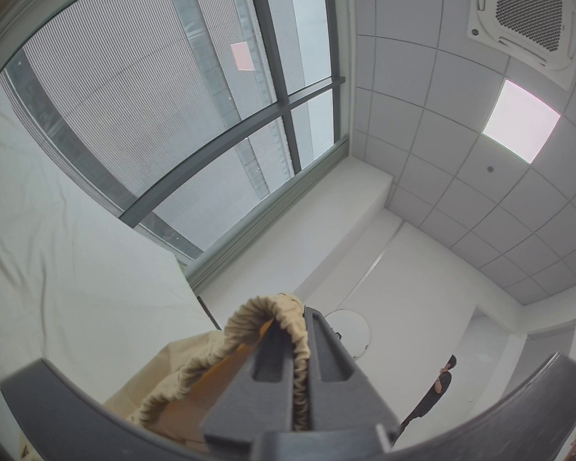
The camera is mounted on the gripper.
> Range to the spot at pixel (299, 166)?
approximately 7.5ft
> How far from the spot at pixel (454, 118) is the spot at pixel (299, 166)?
approximately 6.0ft
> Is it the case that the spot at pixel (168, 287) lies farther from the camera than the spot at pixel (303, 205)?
no
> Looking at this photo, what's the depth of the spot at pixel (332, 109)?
approximately 6.9ft
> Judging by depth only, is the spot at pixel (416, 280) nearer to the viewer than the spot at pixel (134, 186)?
no
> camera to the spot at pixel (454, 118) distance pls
approximately 3.9ft
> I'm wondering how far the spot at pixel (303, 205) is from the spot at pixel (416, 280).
approximately 6.4ft
